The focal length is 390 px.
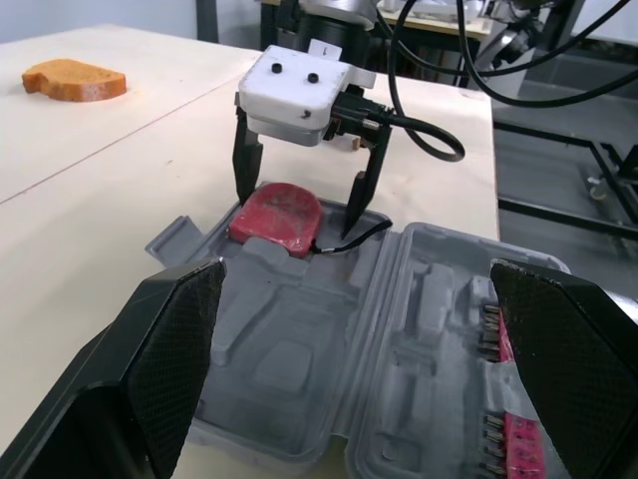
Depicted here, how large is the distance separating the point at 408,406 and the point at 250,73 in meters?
0.18

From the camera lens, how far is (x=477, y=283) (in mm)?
260

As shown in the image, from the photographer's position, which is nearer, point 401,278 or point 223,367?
point 223,367

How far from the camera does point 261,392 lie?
194 mm

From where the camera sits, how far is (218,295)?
9.7cm

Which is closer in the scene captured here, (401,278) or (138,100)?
(401,278)

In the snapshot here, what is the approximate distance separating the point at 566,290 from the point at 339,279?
193mm

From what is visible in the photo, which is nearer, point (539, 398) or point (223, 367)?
point (539, 398)

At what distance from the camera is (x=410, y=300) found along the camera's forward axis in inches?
9.65

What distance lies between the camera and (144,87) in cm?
54.7

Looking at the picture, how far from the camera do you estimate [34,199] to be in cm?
31.9

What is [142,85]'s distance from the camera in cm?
55.4

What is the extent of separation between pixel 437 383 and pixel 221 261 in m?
0.15

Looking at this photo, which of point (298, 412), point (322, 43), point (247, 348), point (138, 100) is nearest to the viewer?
point (298, 412)

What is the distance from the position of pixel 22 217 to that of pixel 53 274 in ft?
0.27

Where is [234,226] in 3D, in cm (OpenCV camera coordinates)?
(-6.1, -0.8, 28.4)

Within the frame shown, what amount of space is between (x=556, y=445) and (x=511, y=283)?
0.03 m

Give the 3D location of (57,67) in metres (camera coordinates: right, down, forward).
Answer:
(-0.338, -0.220, 0.501)

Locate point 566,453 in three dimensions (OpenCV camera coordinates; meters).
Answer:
(0.046, 0.040, 0.071)

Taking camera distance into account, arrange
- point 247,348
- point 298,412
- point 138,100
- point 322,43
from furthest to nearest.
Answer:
point 138,100 > point 322,43 > point 247,348 > point 298,412

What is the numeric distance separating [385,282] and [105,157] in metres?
0.31

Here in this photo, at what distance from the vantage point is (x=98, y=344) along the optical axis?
0.06 meters

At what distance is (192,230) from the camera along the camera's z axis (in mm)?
266
